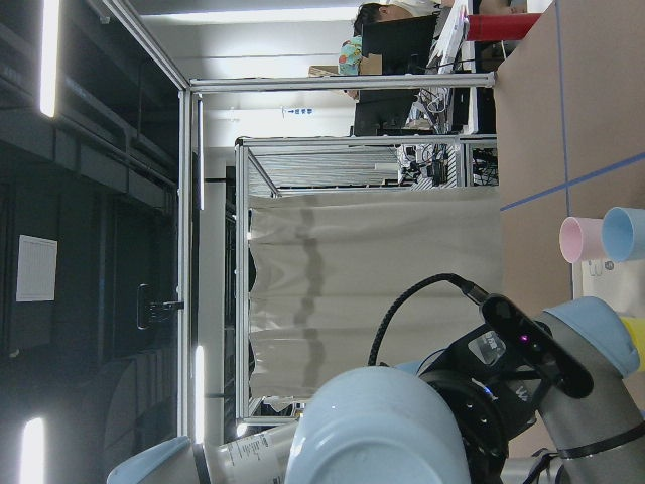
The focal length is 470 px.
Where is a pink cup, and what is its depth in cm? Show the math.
Location: (581, 234)
Edge pixels: (579, 218), (583, 259)
Apparent size = √((583 - 579)² + (259 - 218)²) = 41 px
Actual size ≈ 6.5 cm
Depth = focal length × actual size / apparent size = 470 × 6.5 / 41 = 74.5 cm
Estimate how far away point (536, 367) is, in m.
0.350
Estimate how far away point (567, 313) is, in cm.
41.3
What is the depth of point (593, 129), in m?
0.852
